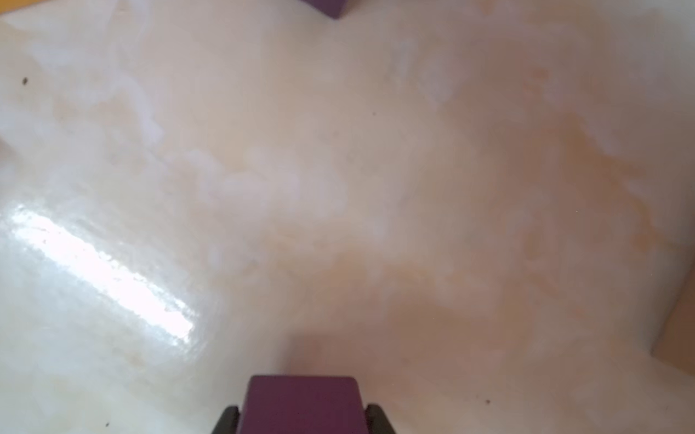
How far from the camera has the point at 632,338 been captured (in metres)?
0.141

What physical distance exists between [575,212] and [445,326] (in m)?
0.054

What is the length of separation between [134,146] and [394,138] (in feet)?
0.255

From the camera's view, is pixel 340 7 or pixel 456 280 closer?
pixel 340 7

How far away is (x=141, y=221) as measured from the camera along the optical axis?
0.103 meters

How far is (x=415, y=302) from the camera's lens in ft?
0.405

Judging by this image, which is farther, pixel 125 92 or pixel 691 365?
pixel 691 365

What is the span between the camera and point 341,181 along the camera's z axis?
0.374ft

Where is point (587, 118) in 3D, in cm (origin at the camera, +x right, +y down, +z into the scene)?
(7.5, -2.9, 12.9)

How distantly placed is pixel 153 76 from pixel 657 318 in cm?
18.0

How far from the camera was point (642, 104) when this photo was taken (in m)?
0.132

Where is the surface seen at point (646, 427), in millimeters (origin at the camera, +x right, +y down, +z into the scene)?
(103, 69, 146)

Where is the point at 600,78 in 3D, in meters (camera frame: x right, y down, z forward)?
(0.078, -0.041, 0.128)

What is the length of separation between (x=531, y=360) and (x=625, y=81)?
0.089 meters

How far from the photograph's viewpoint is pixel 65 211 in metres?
0.098

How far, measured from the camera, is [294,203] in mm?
112

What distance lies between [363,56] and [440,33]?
25mm

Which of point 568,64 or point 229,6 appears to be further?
point 568,64

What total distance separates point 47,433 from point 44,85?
9.8 centimetres

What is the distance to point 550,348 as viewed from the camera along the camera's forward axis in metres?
0.135

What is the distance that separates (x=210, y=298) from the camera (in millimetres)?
109
